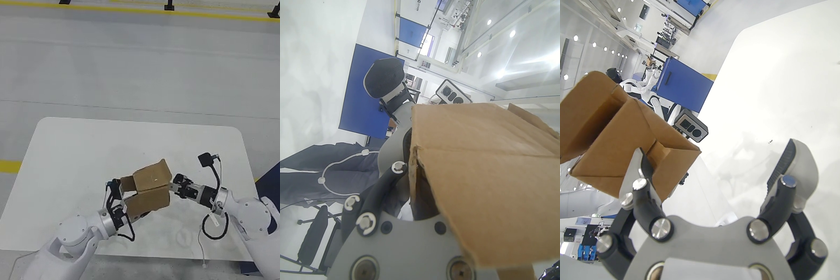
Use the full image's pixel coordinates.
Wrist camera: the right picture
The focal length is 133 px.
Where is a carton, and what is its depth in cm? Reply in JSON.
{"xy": [610, 132], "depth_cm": 10.7}
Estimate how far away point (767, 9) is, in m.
1.618
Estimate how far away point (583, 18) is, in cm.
371.6
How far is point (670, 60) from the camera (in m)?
1.268
